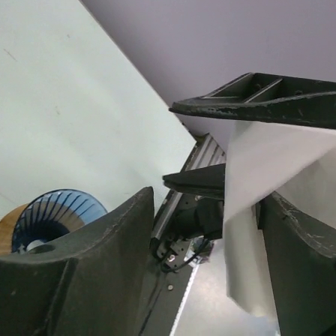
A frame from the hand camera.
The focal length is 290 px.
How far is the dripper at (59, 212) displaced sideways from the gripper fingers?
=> 6.1 in left
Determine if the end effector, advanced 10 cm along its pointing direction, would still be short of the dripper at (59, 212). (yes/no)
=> no
